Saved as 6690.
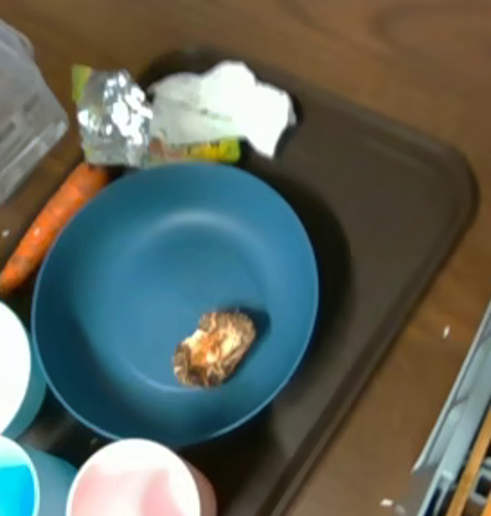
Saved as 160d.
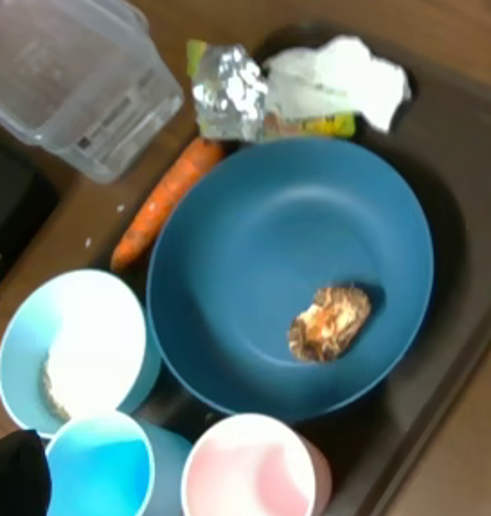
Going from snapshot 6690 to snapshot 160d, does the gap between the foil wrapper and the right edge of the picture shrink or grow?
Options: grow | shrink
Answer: shrink
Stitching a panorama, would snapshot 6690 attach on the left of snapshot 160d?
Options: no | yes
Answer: no
